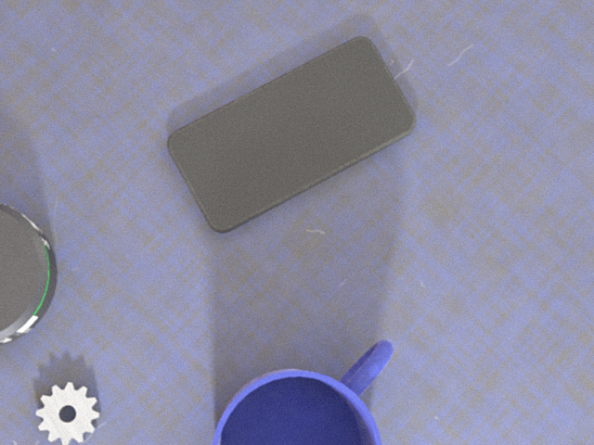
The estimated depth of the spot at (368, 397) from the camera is 569mm.
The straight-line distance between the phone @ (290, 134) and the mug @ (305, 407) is 166mm.
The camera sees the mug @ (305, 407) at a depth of 562mm.
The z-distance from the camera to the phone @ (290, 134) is 581mm.
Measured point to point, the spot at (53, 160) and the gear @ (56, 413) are 153mm apart.
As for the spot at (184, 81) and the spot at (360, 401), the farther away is the spot at (184, 81).
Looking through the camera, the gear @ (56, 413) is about 547mm away.
